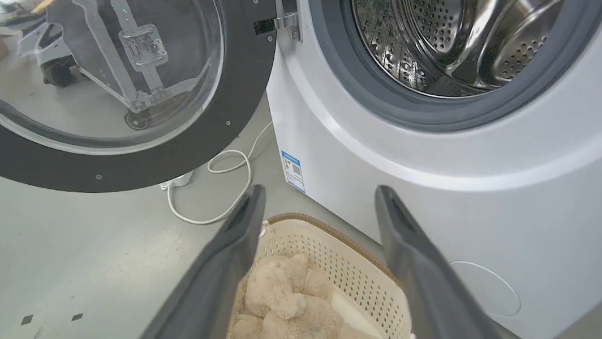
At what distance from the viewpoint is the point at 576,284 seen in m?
0.296

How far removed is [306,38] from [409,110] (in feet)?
0.686

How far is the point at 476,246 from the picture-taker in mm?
382

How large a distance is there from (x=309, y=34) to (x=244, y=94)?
0.142 metres

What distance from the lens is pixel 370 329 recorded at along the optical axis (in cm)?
45.8

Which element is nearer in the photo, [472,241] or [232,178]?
[472,241]

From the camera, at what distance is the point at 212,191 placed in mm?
824

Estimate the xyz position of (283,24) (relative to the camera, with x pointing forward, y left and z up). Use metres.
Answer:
(0.448, 0.028, 0.232)

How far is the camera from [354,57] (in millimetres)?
436

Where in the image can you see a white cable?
(250, 175)

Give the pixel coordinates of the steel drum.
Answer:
(448, 26)

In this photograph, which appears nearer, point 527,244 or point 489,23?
point 527,244

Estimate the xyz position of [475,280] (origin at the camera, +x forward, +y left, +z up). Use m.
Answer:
(0.416, -0.274, -0.174)

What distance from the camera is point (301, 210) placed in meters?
0.711

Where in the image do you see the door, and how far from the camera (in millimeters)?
(234, 106), 466 millimeters

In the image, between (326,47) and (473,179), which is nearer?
(473,179)

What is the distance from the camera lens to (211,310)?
67 millimetres

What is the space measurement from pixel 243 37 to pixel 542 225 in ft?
1.521

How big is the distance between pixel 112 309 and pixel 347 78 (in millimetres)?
656

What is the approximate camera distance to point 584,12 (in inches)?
8.08

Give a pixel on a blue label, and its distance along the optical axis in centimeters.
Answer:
(292, 170), 69.7 centimeters
